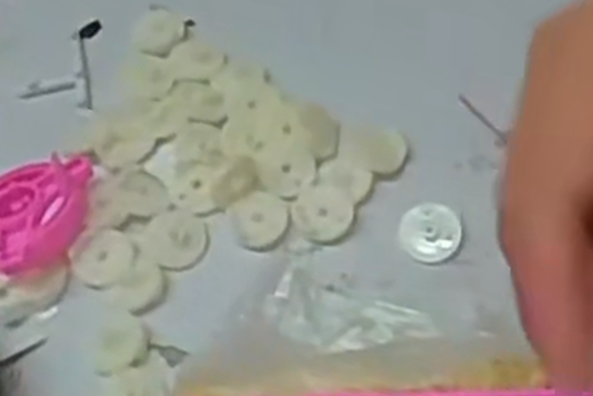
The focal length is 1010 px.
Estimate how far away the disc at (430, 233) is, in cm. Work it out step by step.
Endpoints: (397, 233), (463, 233)
True span ≈ 2.5 cm
Apparent span = 463 − 397 = 66 px
Distance from the camera = focal length × true span / apparent span = 1010 × 2.5 / 66 = 38.3 cm
